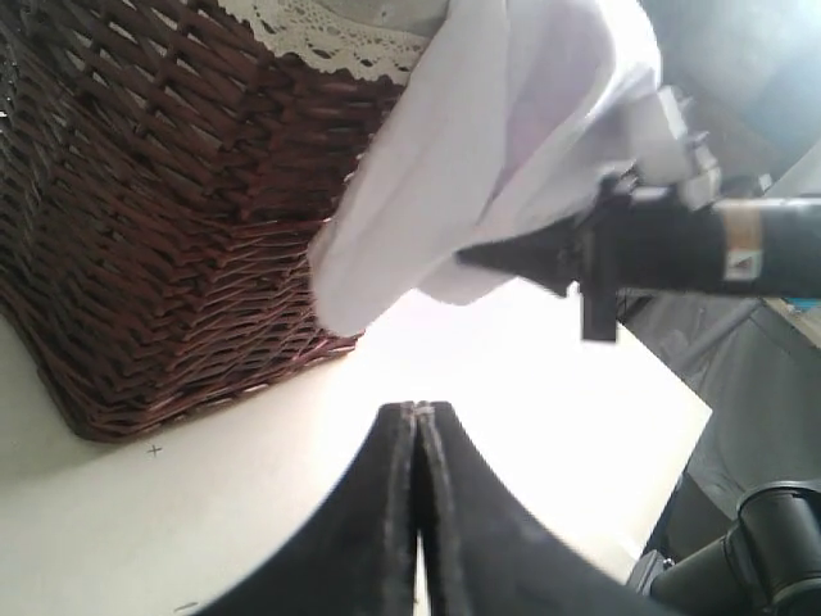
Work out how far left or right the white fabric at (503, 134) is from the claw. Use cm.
Right 3.9 cm
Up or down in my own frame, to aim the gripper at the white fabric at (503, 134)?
Up
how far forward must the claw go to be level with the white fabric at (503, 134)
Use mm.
Roughly 178 mm
